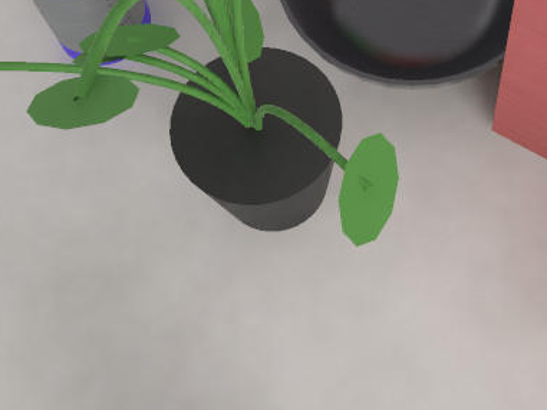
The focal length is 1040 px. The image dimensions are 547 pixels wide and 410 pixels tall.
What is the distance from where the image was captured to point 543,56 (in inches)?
18.74

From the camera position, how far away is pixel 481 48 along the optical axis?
0.584m

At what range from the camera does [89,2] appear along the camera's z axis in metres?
0.562

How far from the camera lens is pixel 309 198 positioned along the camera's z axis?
20.74 inches

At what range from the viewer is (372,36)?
0.604m

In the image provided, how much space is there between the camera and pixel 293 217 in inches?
21.52

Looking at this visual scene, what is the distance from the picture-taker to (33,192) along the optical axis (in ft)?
1.970
